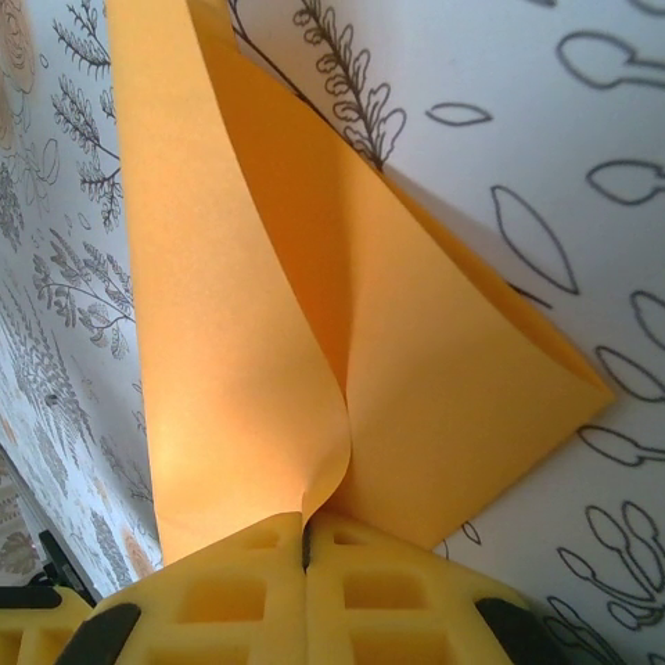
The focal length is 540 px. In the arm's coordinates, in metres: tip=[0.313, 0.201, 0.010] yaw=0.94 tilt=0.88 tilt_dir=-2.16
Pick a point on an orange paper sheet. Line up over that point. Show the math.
Orange paper sheet: at (341, 360)
Spot straight below the gripper: (321, 528)
Gap right in the picture ≈ 0.007 m
Gap up in the picture ≈ 0.039 m
Picture right, in the arm's axes = (cos(yaw), sin(yaw)) = (cos(0.94), sin(0.94)) = (0.590, 0.808)
Picture up, in the arm's axes = (-sin(yaw), cos(yaw)) = (-0.808, 0.590)
Move = gap right × picture right + gap up × picture up = 0.007 × (0.590, 0.808) + 0.039 × (-0.808, 0.590) = (-0.027, 0.029) m
Target = tip + move = (0.313, 0.201) + (-0.027, 0.029) = (0.286, 0.230) m
Length of the move = √((-0.027)² + 0.029²) = 0.040 m
Lined up before the move (within 0.02 m)? 0.040 ≥ 0.02, so no
